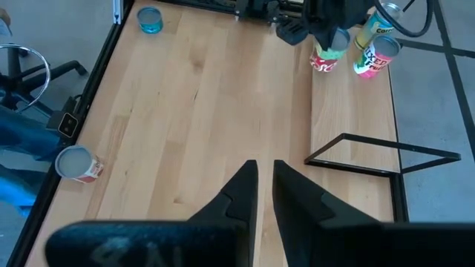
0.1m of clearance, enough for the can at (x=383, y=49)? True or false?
True.
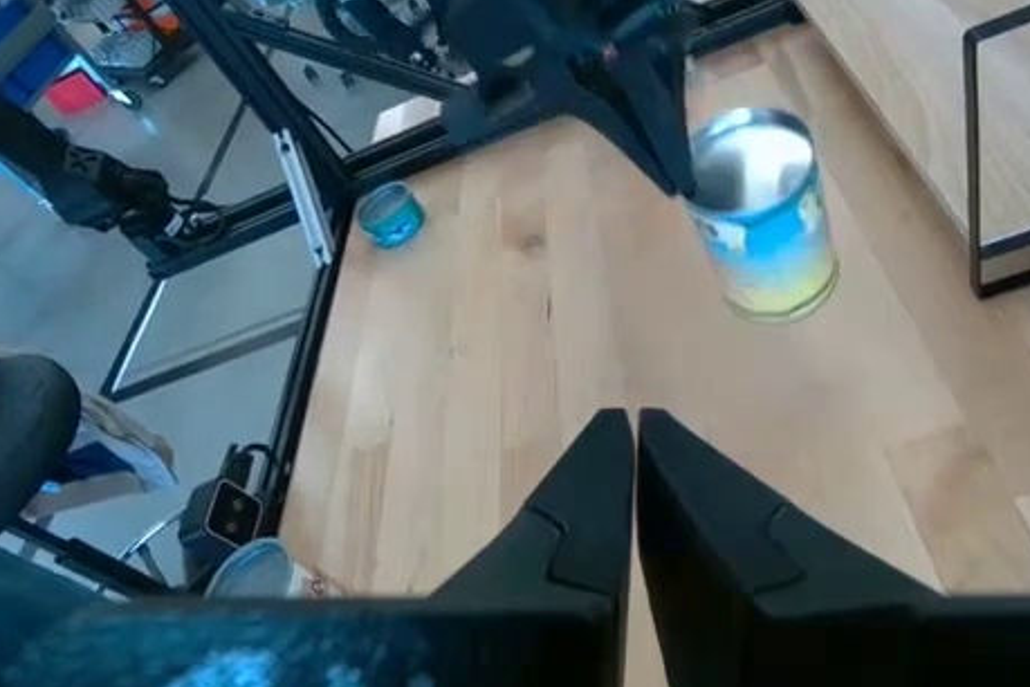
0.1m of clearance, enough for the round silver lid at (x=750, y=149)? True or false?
True.
